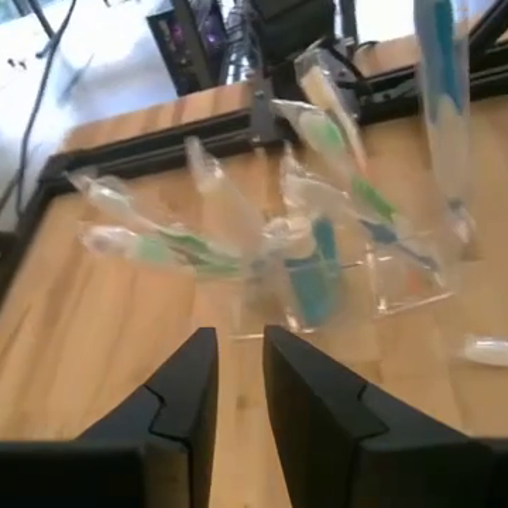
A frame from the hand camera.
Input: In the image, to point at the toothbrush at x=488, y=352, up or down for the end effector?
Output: It has to go down to point at the toothbrush at x=488, y=352.
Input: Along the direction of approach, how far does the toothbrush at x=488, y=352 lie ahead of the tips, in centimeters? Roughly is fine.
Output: Estimated 17 centimetres.
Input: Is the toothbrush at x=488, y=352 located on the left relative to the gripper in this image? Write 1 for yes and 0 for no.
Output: 0
